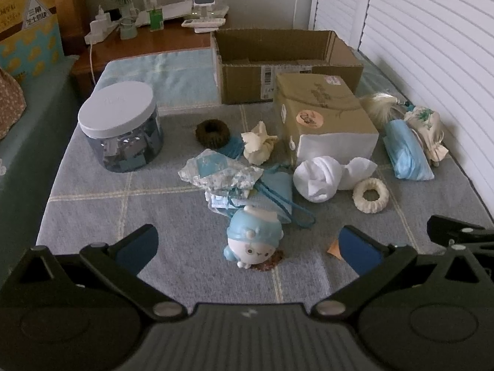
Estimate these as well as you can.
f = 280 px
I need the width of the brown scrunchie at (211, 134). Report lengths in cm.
4.1cm
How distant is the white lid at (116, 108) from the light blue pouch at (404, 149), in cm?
34.6cm
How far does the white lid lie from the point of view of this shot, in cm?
28.8cm
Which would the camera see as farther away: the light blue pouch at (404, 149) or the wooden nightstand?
the wooden nightstand
